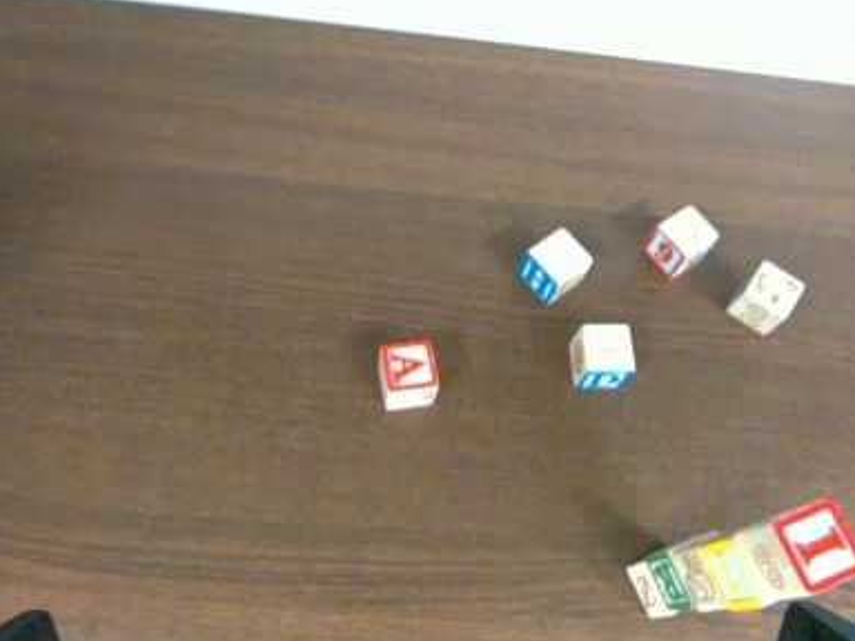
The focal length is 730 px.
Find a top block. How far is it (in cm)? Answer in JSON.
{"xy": [559, 259], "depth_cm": 45.4}
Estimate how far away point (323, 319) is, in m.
0.46
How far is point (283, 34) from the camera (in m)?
0.54
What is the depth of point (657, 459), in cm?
44.4
